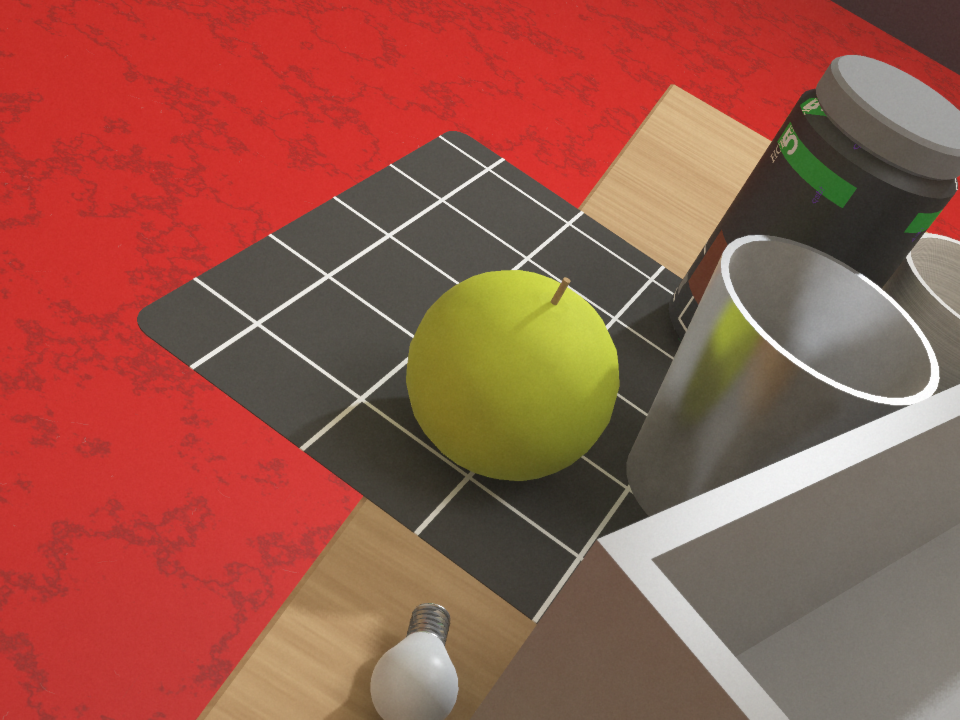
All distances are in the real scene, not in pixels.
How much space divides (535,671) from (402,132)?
1851 mm

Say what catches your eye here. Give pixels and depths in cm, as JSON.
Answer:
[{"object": "cup", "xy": [761, 389], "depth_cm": 41.1}]

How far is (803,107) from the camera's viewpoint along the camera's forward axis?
1.651 feet

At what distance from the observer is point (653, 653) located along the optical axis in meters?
0.26

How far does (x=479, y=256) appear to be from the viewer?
55.1 cm

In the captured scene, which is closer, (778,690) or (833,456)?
(833,456)

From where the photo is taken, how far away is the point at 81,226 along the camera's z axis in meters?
1.58

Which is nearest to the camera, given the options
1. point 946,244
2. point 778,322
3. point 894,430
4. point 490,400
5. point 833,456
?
point 833,456

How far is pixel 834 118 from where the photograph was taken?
0.49 m

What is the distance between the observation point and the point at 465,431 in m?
0.41

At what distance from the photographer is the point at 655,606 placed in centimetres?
25.7

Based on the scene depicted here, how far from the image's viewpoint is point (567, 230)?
59.8cm

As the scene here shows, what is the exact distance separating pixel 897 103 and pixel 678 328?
0.13m

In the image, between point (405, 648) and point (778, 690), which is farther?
point (778, 690)

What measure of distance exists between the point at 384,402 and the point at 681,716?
0.723 feet

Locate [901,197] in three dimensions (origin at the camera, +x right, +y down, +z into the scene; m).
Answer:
(0.163, -0.063, 0.485)

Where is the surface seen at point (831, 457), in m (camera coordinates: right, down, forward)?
(0.090, 0.025, 0.323)

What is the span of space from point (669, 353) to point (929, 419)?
20.4 cm
